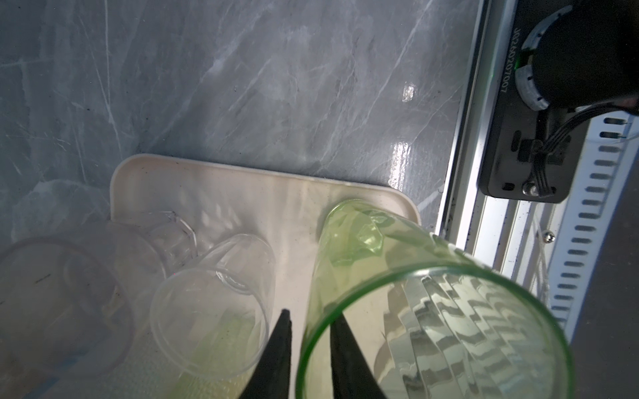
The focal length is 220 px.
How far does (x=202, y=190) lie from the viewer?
0.663ft

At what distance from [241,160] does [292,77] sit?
0.079 meters

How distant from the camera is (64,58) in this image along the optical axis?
0.621ft

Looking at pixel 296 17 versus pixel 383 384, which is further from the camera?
pixel 296 17

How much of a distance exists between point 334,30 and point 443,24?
86 millimetres

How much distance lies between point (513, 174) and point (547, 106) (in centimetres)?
5.1

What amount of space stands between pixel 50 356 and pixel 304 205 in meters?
0.183

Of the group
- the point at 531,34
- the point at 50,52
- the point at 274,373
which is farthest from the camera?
the point at 50,52

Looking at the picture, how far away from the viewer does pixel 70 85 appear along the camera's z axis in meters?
0.193

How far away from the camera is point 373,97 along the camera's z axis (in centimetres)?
18.7

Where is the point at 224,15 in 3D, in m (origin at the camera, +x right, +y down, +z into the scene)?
(-0.070, -0.135, 0.180)

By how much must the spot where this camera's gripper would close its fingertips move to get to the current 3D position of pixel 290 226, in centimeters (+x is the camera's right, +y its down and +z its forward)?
(-1.9, -2.4, 11.2)

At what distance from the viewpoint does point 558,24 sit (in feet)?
0.488

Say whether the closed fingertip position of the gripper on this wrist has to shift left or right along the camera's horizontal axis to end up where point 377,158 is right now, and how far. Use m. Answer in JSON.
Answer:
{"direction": "right", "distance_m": 0.058}

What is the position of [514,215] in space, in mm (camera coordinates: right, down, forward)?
(185, 17, 203)

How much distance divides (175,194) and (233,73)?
0.368ft

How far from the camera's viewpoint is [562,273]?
0.211m

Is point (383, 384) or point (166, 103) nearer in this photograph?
point (383, 384)

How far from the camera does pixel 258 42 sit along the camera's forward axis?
0.182 meters

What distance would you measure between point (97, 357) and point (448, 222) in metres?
0.274

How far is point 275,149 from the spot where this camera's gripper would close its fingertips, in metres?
0.140

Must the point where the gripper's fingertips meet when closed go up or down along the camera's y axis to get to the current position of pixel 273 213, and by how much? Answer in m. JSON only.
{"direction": "up", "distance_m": 0.036}

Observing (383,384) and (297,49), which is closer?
(383,384)

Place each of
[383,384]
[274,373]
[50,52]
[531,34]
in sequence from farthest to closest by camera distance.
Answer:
[50,52] > [531,34] > [383,384] > [274,373]

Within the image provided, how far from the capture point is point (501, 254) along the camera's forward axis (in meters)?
0.211

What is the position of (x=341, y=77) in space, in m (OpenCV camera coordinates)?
(0.025, -0.091, 0.185)

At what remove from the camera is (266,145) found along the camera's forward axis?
0.645 ft
